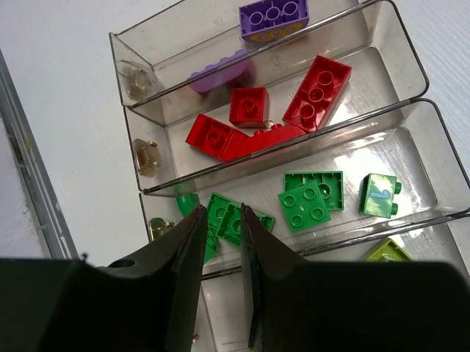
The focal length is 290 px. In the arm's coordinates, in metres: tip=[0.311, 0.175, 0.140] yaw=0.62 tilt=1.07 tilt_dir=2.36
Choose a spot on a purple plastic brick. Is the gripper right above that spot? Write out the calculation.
Purple plastic brick: pixel (266, 21)
Where the gripper would land: (268, 218)
Offset right in the picture ≈ 0.005 m
Offset up in the picture ≈ 0.187 m
Picture right, in the arm's axes = (cos(yaw), sin(yaw)) = (cos(0.62), sin(0.62)) = (0.814, 0.581)
Picture up, in the arm's axes = (-sin(yaw), cos(yaw)) = (-0.581, 0.814)
Move = offset right × picture right + offset up × picture up = 0.005 × (0.814, 0.581) + 0.187 × (-0.581, 0.814) = (-0.105, 0.155) m
Goal = tip + move = (0.311, 0.175) + (-0.105, 0.155) = (0.206, 0.330) m
Length of the move = √((-0.105)² + 0.155²) = 0.187 m
Lined up (within 0.02 m)? 0.187 ≥ 0.02, so no
